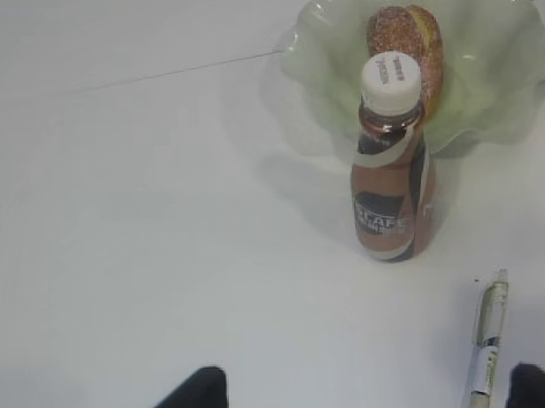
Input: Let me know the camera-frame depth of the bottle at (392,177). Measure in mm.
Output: 341 mm
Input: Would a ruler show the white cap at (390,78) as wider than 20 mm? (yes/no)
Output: yes
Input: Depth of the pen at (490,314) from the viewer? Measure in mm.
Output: 393 mm
